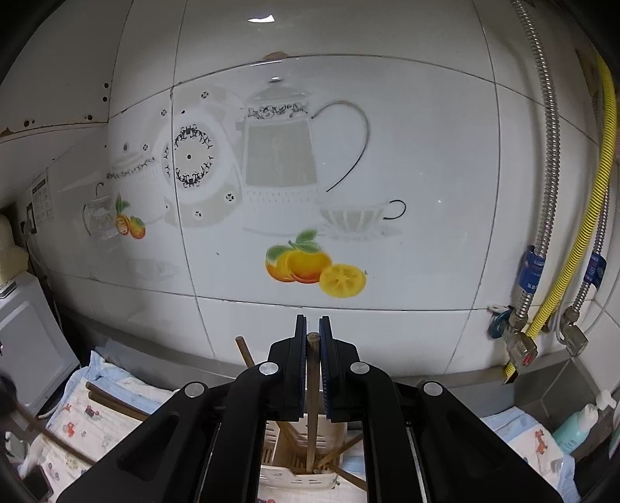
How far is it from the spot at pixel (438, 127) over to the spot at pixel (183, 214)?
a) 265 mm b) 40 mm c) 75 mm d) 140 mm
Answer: a)
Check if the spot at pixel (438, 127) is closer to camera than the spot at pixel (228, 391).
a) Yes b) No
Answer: b)
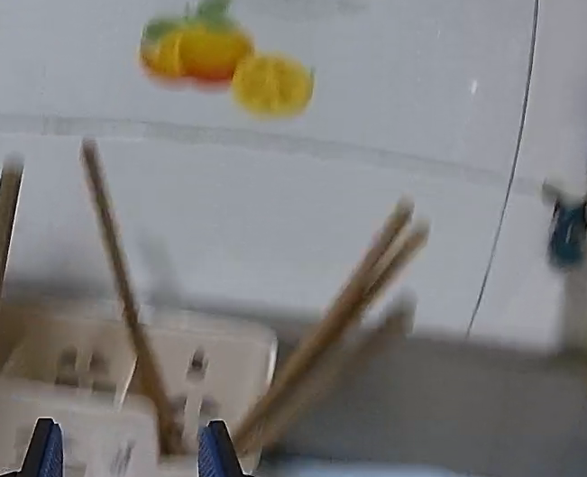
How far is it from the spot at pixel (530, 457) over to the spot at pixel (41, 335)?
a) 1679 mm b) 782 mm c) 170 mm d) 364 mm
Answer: d)
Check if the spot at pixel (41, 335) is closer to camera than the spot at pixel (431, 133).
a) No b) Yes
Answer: b)
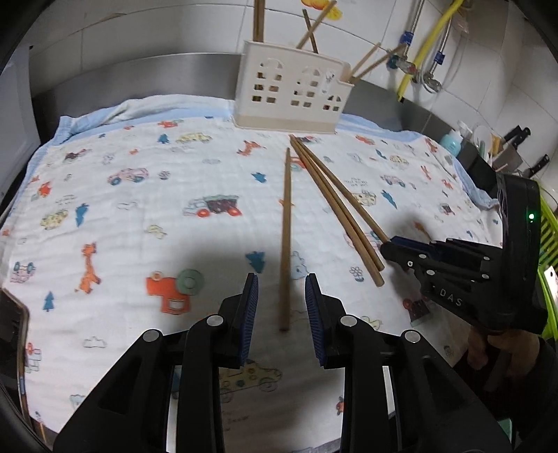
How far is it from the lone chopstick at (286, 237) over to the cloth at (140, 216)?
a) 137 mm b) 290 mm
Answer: a)
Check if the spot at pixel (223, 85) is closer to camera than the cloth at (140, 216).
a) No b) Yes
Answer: a)
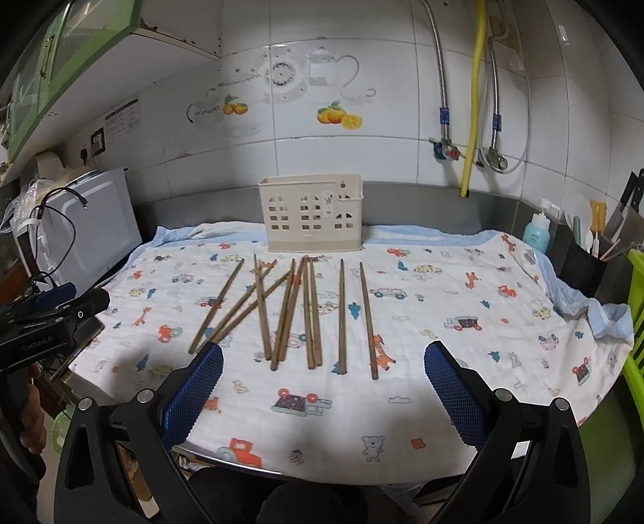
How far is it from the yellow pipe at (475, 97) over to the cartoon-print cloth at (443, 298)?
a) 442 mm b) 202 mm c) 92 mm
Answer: a)
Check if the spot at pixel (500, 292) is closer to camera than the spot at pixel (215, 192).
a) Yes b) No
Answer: a)
